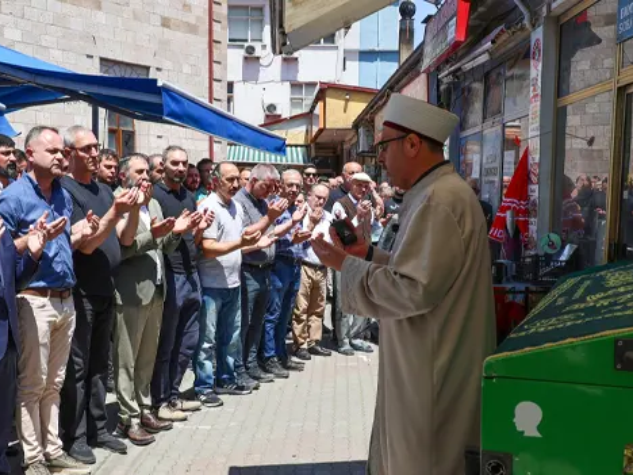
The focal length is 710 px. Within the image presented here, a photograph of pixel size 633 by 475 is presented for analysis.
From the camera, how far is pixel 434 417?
2.72 metres

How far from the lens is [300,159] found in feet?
109

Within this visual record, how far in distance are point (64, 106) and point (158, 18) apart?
10.5ft

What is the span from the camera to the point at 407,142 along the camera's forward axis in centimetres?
296

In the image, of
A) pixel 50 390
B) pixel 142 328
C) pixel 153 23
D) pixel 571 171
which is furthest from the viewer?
pixel 153 23

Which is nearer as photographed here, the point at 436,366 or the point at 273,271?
the point at 436,366

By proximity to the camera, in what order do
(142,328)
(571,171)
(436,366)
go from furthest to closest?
(571,171) > (142,328) > (436,366)

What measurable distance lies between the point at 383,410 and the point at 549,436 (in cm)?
94

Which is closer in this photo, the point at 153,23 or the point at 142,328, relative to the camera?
the point at 142,328

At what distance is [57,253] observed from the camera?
420 centimetres

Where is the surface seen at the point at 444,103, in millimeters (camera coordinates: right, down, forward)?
(2117, -2216, 11730)

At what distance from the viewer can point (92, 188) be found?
16.1ft

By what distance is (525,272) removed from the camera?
5.13 m

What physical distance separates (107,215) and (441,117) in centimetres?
233

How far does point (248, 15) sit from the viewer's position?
123 ft

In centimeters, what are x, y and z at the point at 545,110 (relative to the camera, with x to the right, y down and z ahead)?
(227, -126, 700)

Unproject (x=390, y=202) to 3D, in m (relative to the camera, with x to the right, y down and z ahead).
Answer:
(1.22, -0.58, 11.72)

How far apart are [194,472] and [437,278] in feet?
9.05

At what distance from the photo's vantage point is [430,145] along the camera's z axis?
297cm

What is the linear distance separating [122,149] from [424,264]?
1322cm

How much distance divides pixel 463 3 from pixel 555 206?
2.71 metres

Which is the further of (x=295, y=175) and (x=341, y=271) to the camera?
(x=295, y=175)

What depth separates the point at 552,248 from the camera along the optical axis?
19.8 feet
